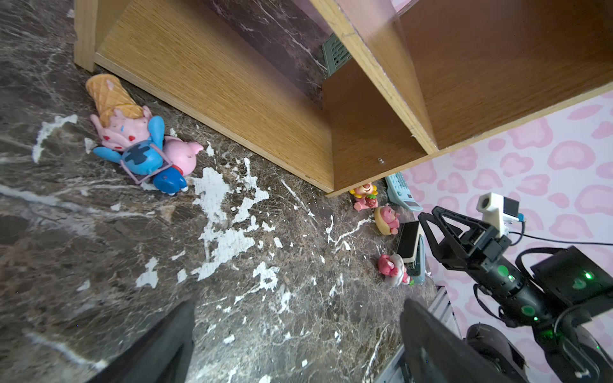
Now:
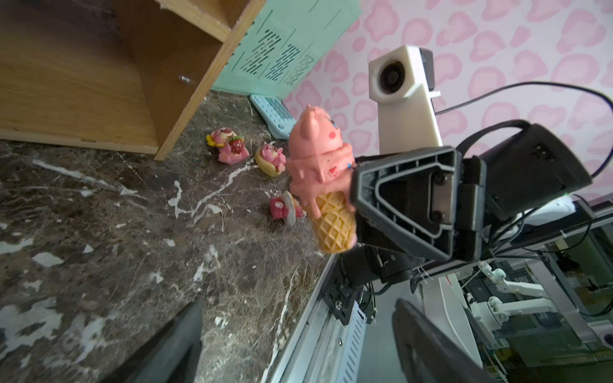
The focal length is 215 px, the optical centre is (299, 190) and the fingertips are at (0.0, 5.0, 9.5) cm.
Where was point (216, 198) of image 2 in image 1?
[348, 238]
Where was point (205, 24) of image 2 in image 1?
[419, 136]
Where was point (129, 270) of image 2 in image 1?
[304, 268]
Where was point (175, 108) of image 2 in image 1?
[361, 173]
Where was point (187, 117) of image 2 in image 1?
[366, 181]
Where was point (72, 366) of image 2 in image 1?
[276, 314]
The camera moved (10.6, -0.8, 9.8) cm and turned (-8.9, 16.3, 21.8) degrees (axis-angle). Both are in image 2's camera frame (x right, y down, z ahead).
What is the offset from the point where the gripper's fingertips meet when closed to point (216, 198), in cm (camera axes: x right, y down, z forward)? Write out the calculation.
In image 1: (348, 238)
Lens distortion: small
Corrected for the turn = (348, 238) rotated by (8.9, -16.3, -21.8) degrees = (294, 194)
Disparity in x = 294 − 216 = 78 px
Pixels from centre = 294 − 299 = -5 px
Depth = (focal length × move right − pixels from centre × move ahead) / disparity = (215 × 10.6 − (-5) × 9.8) / 78 = (2279 − (-49)) / 78 = 2328 / 78 = 29.8 cm
Right of the camera = (x − centre x) × depth / focal length = (216 − 299) × 29.8 / 215 = -11.5 cm
Down from the camera = (y − centre y) × depth / focal length = (198 − 190) × 29.8 / 215 = 1.1 cm
From the fingertips = (right, down, depth) − fingertips = (-11.5, 1.1, 29.8) − (0.0, 5.0, 9.5) = (-11.5, -3.9, 20.3) cm
Between the fingers? no
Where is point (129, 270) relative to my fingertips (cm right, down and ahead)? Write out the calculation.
In image 1: (304, 268)
Lens distortion: small
Corrected for the turn = (304, 268) rotated by (8.9, -16.3, -21.8) degrees = (266, 238)
Disparity in x = 266 − 129 = 137 px
Pixels from centre = 266 − 299 = -33 px
Depth = (focal length × move right − pixels from centre × move ahead) / disparity = (215 × 10.6 − (-33) × 9.8) / 137 = (2279 − (-323.4)) / 137 = 2602.4 / 137 = 19.0 cm
Right of the camera ≈ -15.0 cm
Down from the camera ≈ 6.6 cm
From the fingertips = (right, down, depth) − fingertips = (-15.0, 6.6, 19.0) − (0.0, 5.0, 9.5) = (-15.0, 1.6, 9.5) cm
Between the fingers? no
